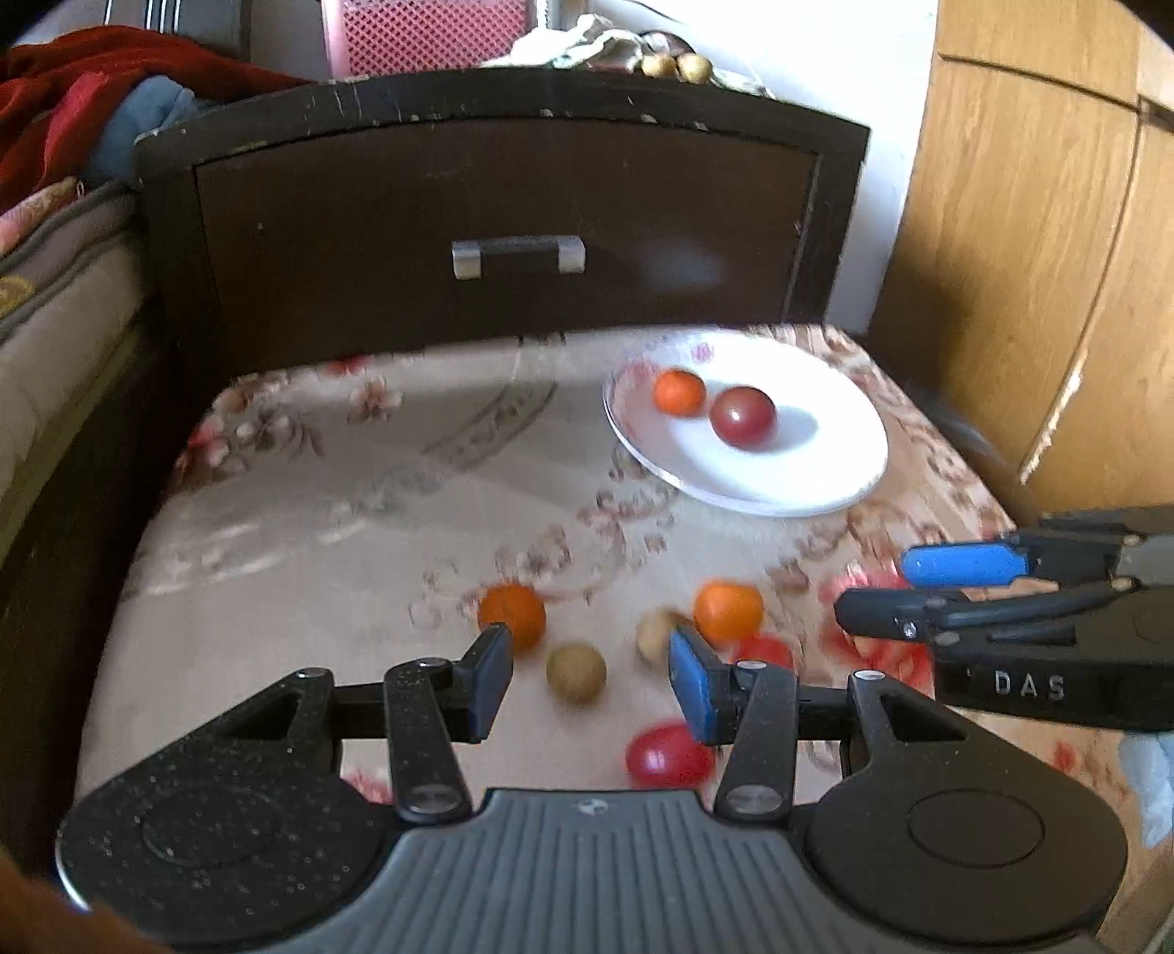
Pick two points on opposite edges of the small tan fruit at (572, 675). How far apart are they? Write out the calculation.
Physical span ≈ 2.6 cm
Opposite edges: (545, 675), (607, 675)
Span in pixels = 607 - 545 = 62 px
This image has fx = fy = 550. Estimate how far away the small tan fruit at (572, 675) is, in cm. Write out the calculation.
Distance from the camera = focal length * physical span / span in pixels = 550 * 2.6 / 62 = 23.1 cm
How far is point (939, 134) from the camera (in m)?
0.610
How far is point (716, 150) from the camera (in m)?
0.324
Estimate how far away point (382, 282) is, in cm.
34.2
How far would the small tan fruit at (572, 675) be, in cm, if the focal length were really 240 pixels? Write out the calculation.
Distance from the camera = focal length * physical span / span in pixels = 240 * 2.6 / 62 = 10.1 cm
